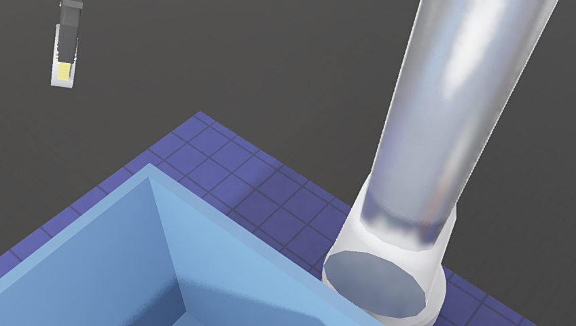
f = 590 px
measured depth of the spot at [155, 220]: 485 mm
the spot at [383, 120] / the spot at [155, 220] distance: 1660 mm
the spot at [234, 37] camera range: 2398 mm
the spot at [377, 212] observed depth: 483 mm
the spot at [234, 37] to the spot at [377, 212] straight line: 2014 mm
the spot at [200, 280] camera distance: 518 mm
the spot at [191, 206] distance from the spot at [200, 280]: 115 mm
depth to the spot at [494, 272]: 1662 mm
